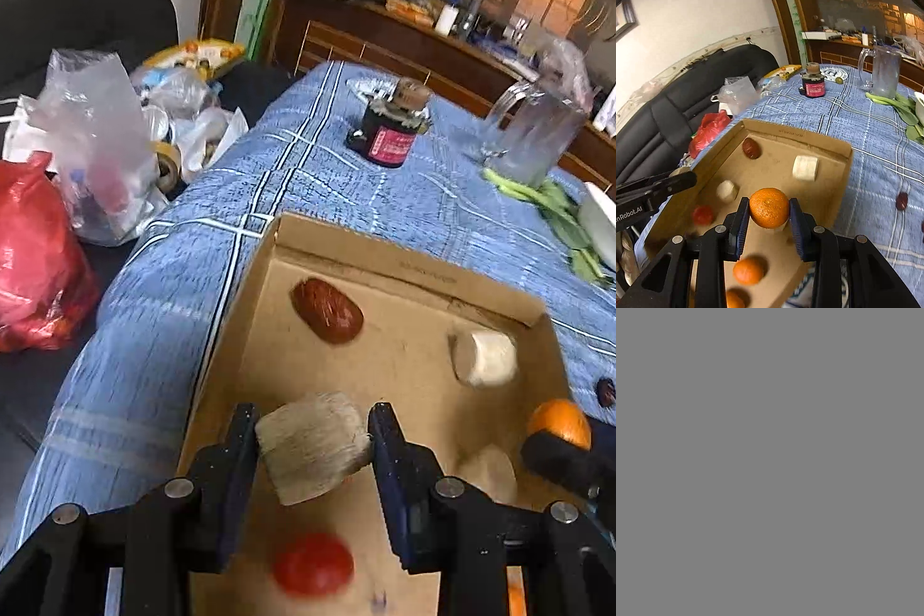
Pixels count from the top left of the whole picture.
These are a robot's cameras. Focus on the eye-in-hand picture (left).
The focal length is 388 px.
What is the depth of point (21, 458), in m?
0.39
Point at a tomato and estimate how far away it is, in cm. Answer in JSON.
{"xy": [314, 563], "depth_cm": 12.6}
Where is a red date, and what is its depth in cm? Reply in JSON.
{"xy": [326, 312], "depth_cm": 20.7}
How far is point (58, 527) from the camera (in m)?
0.06
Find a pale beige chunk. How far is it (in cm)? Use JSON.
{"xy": [314, 448], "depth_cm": 10.6}
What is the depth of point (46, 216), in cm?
44.1
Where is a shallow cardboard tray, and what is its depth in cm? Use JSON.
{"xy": [404, 267], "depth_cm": 23.9}
